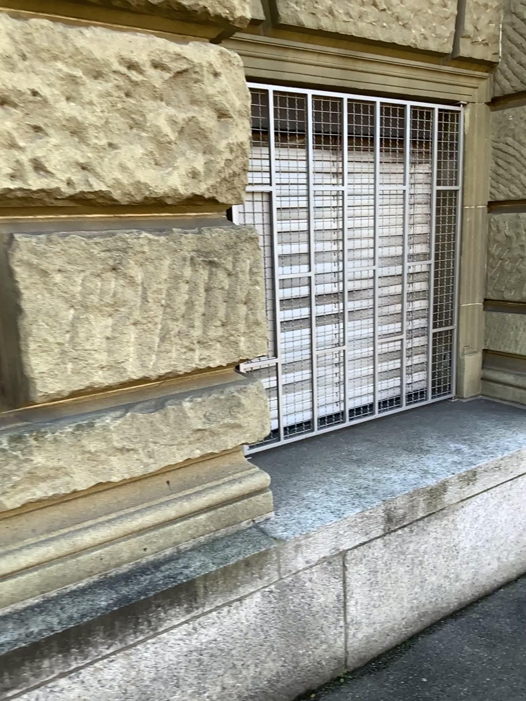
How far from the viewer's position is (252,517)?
6.41ft

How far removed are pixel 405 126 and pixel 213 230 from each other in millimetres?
1500

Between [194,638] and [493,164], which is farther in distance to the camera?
[493,164]

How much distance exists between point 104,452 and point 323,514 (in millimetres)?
815

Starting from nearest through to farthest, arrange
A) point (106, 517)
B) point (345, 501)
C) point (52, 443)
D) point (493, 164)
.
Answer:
point (52, 443)
point (106, 517)
point (345, 501)
point (493, 164)

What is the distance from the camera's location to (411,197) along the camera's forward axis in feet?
9.67

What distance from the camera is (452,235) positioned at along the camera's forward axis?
3088 mm

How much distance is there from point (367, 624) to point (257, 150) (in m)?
1.86

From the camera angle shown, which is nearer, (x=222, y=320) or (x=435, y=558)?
(x=222, y=320)

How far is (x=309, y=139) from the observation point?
2.45m

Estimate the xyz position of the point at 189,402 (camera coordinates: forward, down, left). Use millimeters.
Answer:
(1750, 180, 219)

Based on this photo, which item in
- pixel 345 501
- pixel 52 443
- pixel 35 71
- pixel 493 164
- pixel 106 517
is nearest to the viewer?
pixel 35 71

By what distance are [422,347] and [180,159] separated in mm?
1945

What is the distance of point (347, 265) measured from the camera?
284 cm

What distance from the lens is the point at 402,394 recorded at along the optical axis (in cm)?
315

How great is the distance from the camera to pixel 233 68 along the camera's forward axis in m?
1.73

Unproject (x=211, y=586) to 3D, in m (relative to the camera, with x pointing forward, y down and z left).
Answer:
(1.75, 0.73, 0.15)

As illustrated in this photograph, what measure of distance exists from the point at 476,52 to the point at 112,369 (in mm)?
2373

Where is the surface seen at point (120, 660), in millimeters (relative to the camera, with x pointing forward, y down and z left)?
(1610, 879, 391)

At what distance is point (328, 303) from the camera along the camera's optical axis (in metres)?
2.81

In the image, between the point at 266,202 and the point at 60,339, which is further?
the point at 266,202

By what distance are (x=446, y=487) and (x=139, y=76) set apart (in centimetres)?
183

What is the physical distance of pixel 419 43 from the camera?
8.51ft
